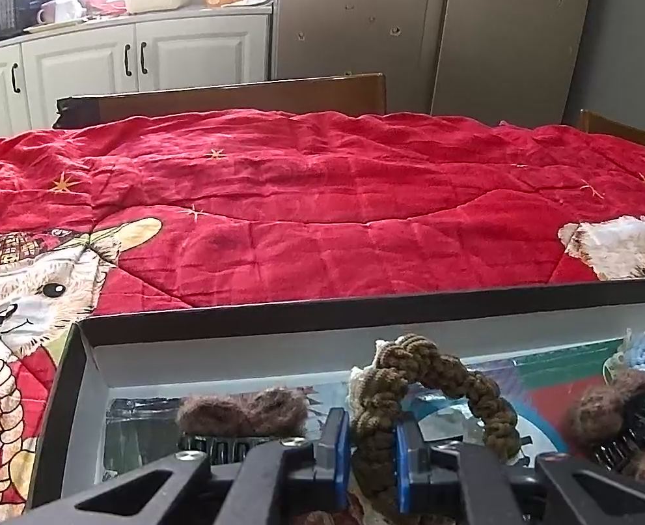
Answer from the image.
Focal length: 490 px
Measured in 3D, the distance from the spot at pixel [164, 17] to the spot at pixel [422, 60] is 86 cm.
The range from the camera to the spot at pixel [344, 170] is 38 cm.
The vector from the spot at pixel [450, 295] to the spot at pixel [152, 433] has a length of 14 cm.
The spot at pixel [152, 433] has a depth from the camera of 17 cm.
